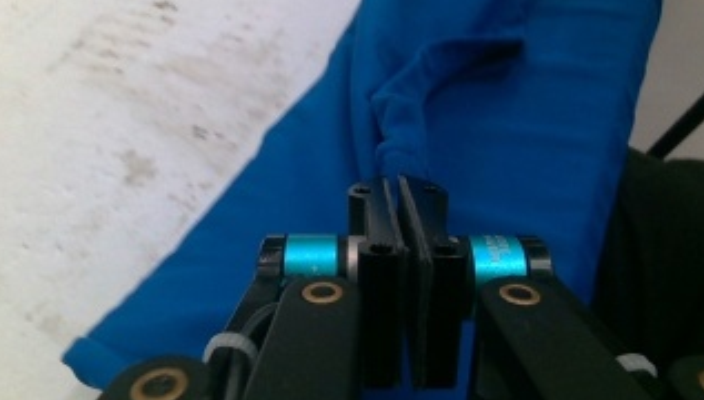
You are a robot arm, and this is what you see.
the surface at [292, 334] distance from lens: 65 millimeters
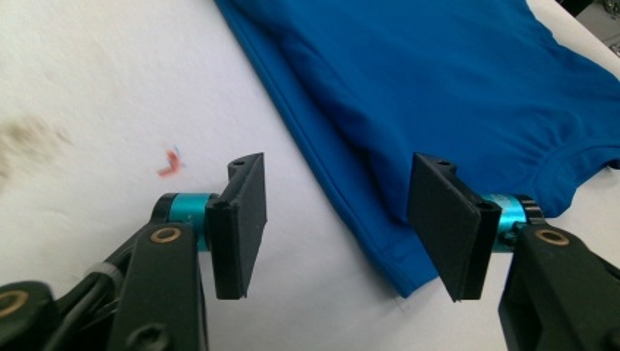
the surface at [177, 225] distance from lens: 72 millimeters
